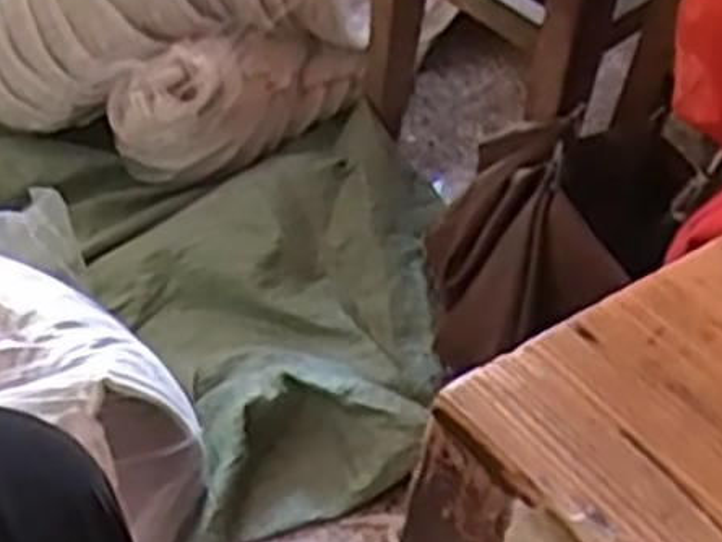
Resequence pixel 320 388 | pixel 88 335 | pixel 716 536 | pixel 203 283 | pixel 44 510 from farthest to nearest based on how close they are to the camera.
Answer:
pixel 203 283, pixel 320 388, pixel 88 335, pixel 44 510, pixel 716 536

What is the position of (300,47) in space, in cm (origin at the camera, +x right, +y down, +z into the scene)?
(-5.9, -21.3, 111.0)

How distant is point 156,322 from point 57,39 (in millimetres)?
270

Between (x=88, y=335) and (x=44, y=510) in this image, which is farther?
(x=88, y=335)

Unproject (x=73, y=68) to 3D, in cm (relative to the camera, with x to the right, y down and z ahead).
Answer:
(-26.0, -18.2, 102.2)

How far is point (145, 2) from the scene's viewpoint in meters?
1.038

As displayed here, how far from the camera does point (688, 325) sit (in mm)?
447

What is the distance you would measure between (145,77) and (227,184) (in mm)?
125

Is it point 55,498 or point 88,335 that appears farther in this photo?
point 88,335

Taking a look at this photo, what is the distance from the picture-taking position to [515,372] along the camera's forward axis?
42.4 centimetres

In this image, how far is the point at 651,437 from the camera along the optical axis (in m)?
0.412

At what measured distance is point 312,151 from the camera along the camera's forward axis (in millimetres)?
1123

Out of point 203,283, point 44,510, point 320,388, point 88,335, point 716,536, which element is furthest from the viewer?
point 203,283

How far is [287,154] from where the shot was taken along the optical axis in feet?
3.664

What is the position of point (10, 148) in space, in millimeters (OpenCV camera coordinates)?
(-345, -121, 1102)

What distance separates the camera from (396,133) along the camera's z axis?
1191 mm

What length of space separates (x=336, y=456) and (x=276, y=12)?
1.407 ft

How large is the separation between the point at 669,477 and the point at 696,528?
0.020 m

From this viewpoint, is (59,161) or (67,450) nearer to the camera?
(67,450)

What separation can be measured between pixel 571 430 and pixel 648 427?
0.028 meters

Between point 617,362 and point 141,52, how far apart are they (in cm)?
70.9

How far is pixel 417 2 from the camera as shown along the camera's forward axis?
1.073 metres

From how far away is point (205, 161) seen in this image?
3.564 feet
